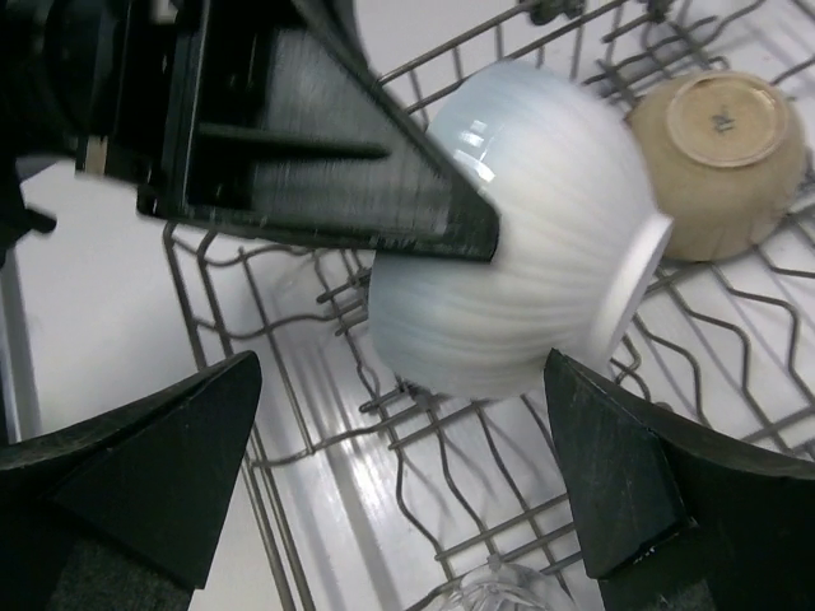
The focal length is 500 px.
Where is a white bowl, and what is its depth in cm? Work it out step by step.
Location: (465, 330)
Opposite edges: (460, 395), (586, 92)
Span in the image = √((586 - 460)² + (395 - 92)²) = 328 px
Physical span ≈ 9.7 cm
Depth = focal length · physical span / span in the image = 500 · 9.7 / 328 = 14.8 cm
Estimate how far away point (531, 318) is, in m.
0.14
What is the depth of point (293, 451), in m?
0.34
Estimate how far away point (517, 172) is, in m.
0.13
